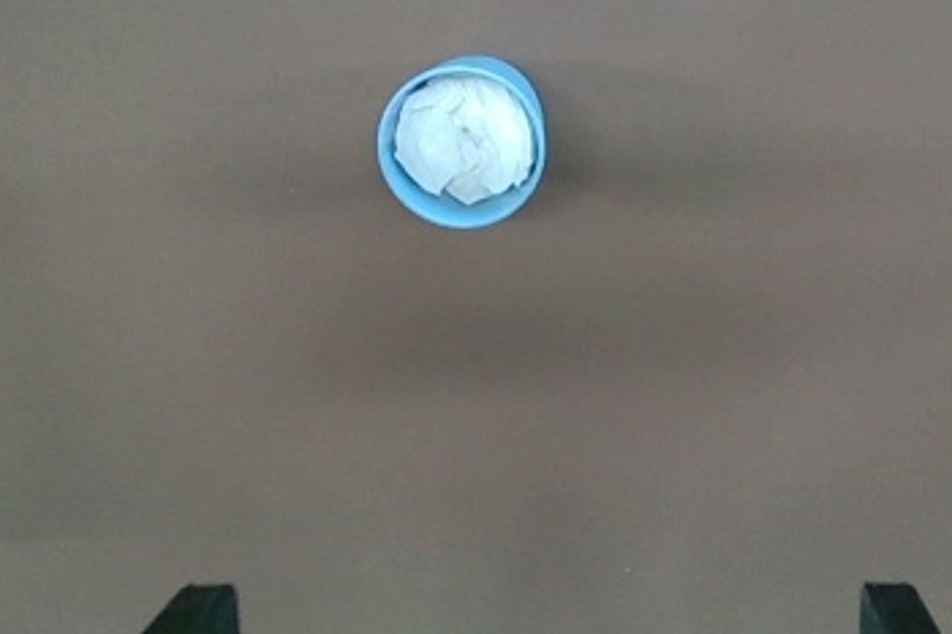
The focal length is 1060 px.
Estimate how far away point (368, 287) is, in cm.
62.8
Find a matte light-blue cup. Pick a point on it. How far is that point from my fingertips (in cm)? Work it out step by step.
Where the fingertips would meet: at (554, 606), depth ≈ 16.4 cm
Matte light-blue cup: at (444, 210), depth ≈ 52.1 cm
Ahead = object depth - fingertip depth = 52.1 - 16.4 = 35.7 cm
Right of the fingertips ≈ -7.6 cm
Down from the fingertips ≈ -6.1 cm
Straight-line distance = √(ahead² + right² + down²) = √(35.7² + (-7.6)² + (-6.1)²) = 37.0 cm
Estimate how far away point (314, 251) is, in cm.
62.2
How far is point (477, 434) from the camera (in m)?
0.66
